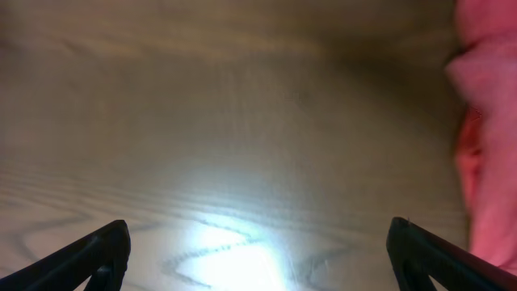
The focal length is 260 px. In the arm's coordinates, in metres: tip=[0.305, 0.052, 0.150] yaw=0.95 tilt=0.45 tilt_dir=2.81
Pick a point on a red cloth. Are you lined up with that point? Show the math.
Red cloth: pixel (481, 71)
Where the gripper would land: (280, 180)
Error right in the image ≈ 0.168 m
Error up in the image ≈ 0.095 m
Image right, in the arm's axes = (cos(yaw), sin(yaw)) = (cos(0.95), sin(0.95)) = (0.582, 0.813)
Image up, in the arm's axes = (-sin(yaw), cos(yaw)) = (-0.813, 0.582)
Move = error right × image right + error up × image up = 0.168 × (0.582, 0.813) + 0.095 × (-0.813, 0.582) = (0.021, 0.192) m
Goal = tip + move = (0.305, 0.052) + (0.021, 0.192) = (0.326, 0.244) m
Length of the move = √(0.021² + 0.192²) = 0.193 m
Lined up (within 0.02 m)? 0.193 ≥ 0.02, so no
